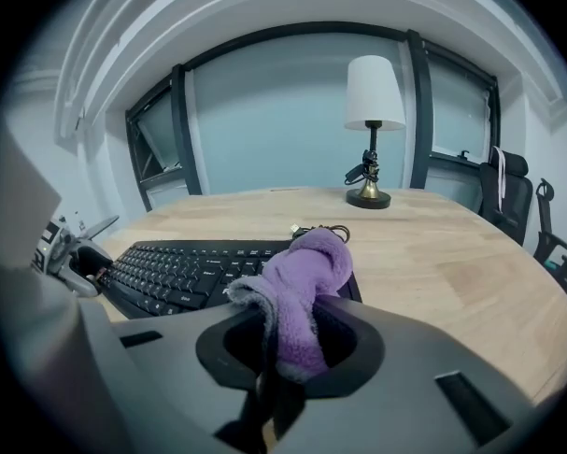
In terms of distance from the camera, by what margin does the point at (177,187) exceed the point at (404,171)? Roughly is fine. 45 cm
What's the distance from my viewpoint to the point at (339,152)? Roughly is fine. 77 cm
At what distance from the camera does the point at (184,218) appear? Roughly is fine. 41 cm
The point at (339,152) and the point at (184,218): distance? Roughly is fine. 87 cm
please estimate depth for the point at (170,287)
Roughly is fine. 14 cm
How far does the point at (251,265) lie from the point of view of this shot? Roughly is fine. 16 cm
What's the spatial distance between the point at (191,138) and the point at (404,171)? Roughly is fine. 157 cm
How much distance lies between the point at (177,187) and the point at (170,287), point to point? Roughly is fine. 142 cm
